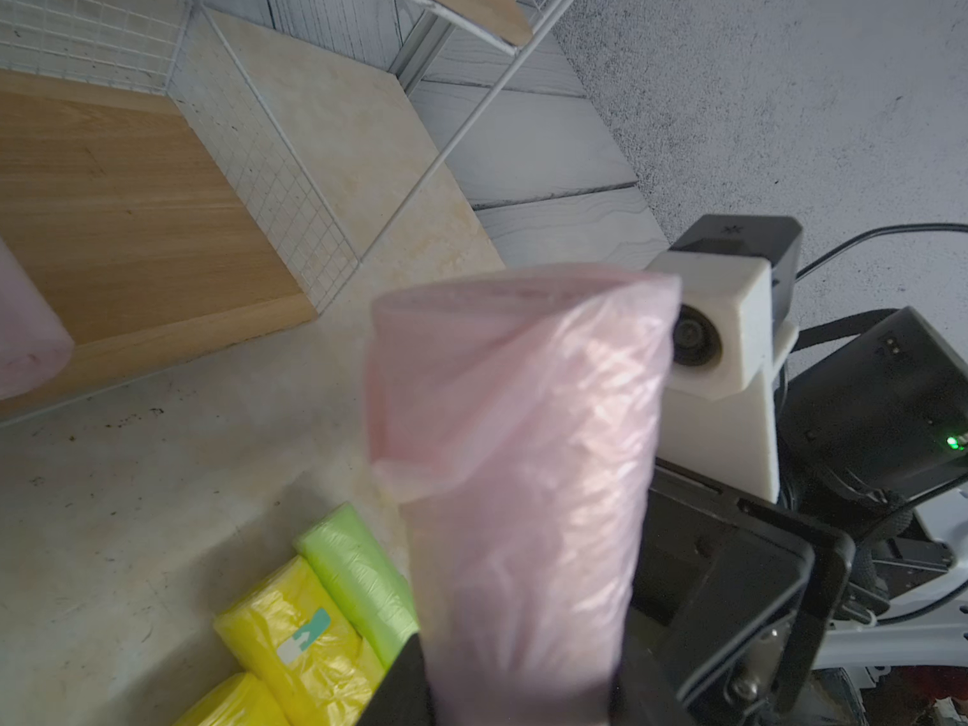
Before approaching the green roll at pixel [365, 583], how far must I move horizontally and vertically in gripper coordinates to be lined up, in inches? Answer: 3.4 to the left, then 4.7 down
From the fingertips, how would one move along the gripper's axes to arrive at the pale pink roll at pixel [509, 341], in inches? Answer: 0.0 to the left, then 2.7 up, then 0.3 back
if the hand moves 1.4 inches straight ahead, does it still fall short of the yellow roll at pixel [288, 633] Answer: yep
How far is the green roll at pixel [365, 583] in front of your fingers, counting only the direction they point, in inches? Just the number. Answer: 4.8
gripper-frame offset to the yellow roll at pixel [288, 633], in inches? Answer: 4.4 to the left, then 4.2 down, then 3.2 forward
